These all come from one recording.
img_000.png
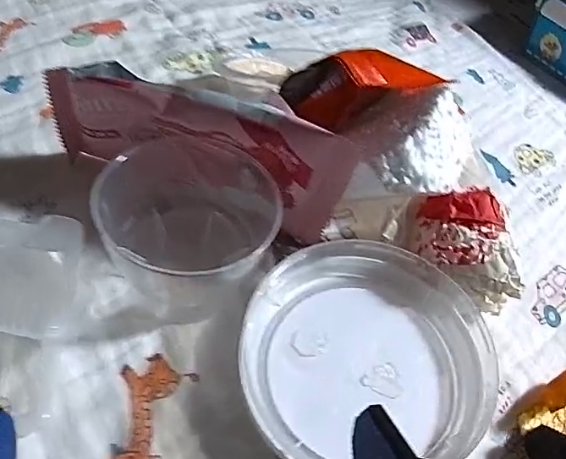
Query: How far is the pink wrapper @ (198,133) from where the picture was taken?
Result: 188 mm
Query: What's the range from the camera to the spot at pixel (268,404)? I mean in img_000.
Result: 167 mm
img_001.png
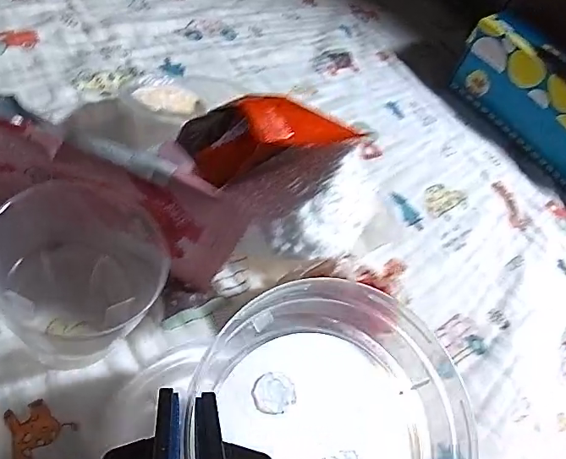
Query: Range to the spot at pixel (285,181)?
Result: 190 mm
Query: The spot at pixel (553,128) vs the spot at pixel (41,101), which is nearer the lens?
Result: the spot at pixel (41,101)
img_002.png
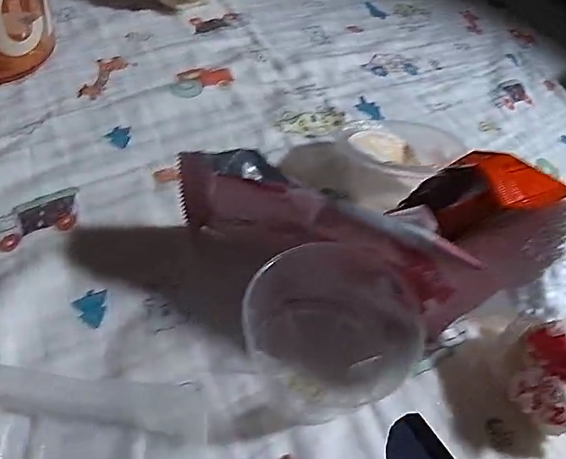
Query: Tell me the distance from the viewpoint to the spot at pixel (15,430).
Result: 171 mm
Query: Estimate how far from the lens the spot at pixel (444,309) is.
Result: 197 mm
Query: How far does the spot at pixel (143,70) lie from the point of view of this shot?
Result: 330 mm
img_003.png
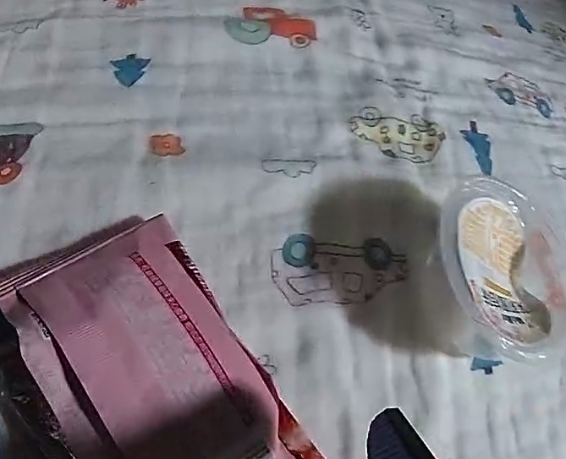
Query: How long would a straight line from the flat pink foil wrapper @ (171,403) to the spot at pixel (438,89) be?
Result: 203 mm
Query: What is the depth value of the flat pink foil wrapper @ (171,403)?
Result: 125 mm
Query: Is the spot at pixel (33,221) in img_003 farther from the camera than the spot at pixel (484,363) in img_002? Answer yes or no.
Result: no
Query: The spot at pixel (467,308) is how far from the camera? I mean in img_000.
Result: 196 mm
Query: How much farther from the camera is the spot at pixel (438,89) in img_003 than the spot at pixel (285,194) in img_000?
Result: 47 mm
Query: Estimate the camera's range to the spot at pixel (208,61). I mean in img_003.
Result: 214 mm
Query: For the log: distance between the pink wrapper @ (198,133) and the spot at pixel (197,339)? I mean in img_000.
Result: 78 mm
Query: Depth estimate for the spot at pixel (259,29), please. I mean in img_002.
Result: 389 mm
